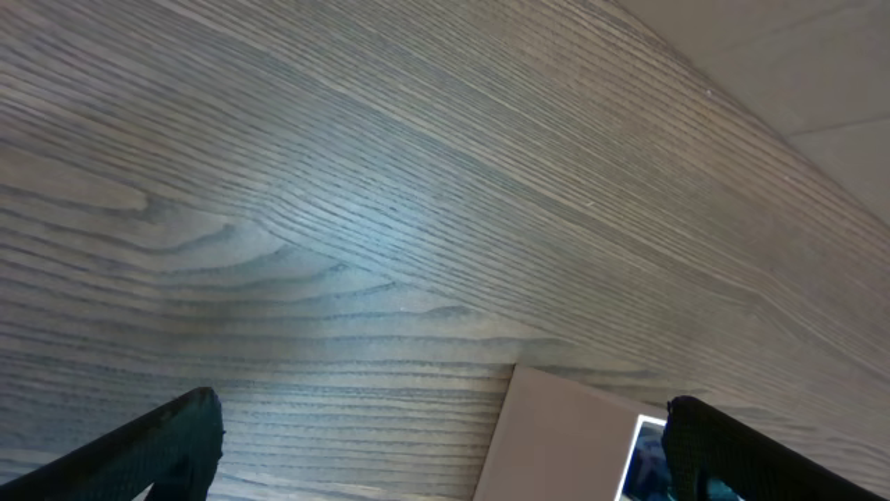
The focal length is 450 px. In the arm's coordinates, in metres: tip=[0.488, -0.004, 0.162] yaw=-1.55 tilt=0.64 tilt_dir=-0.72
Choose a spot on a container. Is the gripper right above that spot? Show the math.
Container: at (558, 432)
Where the gripper would land: (306, 312)
Offset right in the picture ≈ 0.125 m
Offset up in the picture ≈ -0.065 m
Picture right, in the arm's axes = (cos(yaw), sin(yaw)) = (cos(-1.55), sin(-1.55)) = (0.021, -1.000)
Picture up, in the arm's axes = (-sin(yaw), cos(yaw)) = (1.000, 0.021)
Move = offset right * picture right + offset up * picture up = 0.125 * (0.021, -1.000) + (-0.065) * (1.000, 0.021) = (-0.062, -0.126) m
Goal = tip + move = (0.488, -0.004) + (-0.062, -0.126) = (0.426, -0.130) m
Distance to move = sqrt((-0.062)^2 + (-0.126)^2) = 0.140 m
Lined up (within 0.02 m)? 0.140 >= 0.02, so no
